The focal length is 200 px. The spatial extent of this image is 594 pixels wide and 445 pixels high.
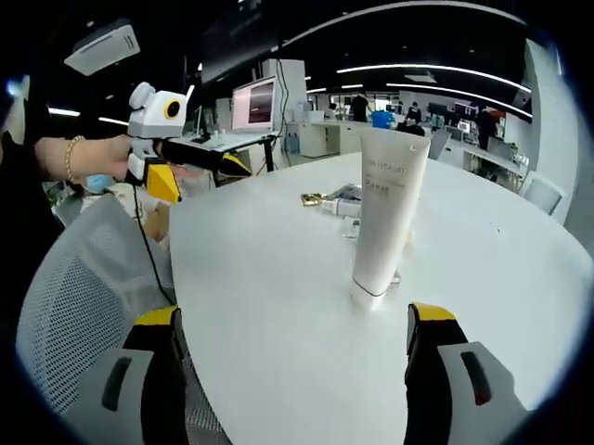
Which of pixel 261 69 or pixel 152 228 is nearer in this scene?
pixel 152 228

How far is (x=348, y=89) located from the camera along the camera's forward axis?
14.901 ft

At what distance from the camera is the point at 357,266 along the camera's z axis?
19.2 cm

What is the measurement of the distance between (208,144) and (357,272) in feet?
2.566

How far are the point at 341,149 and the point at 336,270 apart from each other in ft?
10.156

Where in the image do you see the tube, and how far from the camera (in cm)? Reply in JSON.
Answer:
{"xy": [385, 213], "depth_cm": 14.2}

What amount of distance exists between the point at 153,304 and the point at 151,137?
0.732 ft

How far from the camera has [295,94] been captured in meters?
4.023

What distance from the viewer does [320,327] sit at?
0.191m

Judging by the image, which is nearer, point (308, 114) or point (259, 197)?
point (259, 197)

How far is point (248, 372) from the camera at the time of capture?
0.489 ft

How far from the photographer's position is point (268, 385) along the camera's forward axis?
0.450 feet

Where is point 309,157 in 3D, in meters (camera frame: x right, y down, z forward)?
(0.317, -1.361, 3.880)

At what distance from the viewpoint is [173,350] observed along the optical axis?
0.197 ft

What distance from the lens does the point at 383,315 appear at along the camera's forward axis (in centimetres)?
19.2

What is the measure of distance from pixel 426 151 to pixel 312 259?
0.222 m

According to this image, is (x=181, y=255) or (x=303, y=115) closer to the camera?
(x=181, y=255)

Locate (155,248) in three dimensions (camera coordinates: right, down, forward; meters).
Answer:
(-0.257, 0.048, 0.296)

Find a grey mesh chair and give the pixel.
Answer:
(65, 306)
